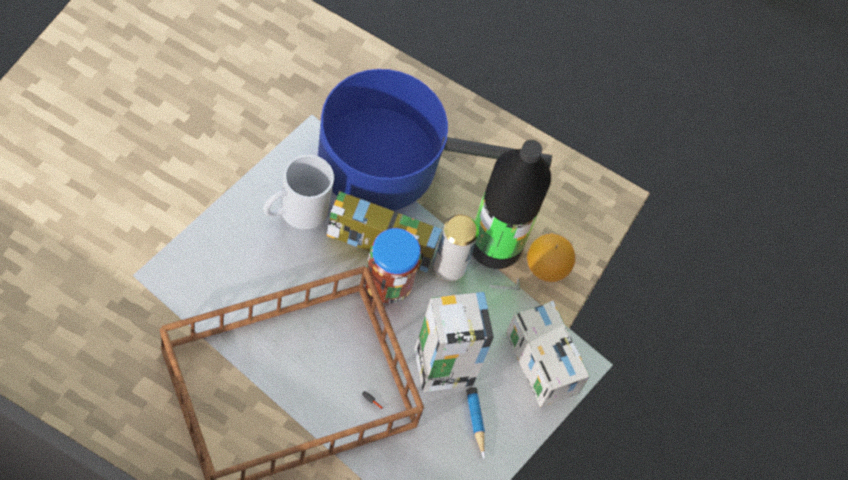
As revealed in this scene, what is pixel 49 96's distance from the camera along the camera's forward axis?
2.59m

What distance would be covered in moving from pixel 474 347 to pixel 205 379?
41.5 cm

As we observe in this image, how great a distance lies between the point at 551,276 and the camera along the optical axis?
8.238 ft

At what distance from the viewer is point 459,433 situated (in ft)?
7.95

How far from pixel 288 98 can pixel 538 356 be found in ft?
2.00

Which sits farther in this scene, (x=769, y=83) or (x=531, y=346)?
(x=769, y=83)

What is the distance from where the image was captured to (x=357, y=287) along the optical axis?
2.49m

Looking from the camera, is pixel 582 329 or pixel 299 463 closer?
pixel 299 463

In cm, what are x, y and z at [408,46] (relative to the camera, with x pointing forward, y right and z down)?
(368.3, -3.5, -44.3)

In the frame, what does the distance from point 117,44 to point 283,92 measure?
28.4cm

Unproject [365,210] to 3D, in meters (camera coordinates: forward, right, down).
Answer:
(2.475, -0.090, -0.045)

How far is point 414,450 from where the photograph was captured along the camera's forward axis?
7.878 feet

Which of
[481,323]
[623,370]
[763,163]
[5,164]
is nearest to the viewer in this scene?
[481,323]

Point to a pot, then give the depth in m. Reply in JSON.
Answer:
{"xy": [388, 137], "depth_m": 2.629}

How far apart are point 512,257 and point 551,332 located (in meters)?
0.15

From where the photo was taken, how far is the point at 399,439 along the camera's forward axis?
240.6cm

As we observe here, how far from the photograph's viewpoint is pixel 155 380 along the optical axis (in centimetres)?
239.8

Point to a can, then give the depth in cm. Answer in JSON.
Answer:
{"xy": [455, 247], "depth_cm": 242.4}

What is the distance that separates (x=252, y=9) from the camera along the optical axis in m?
2.71
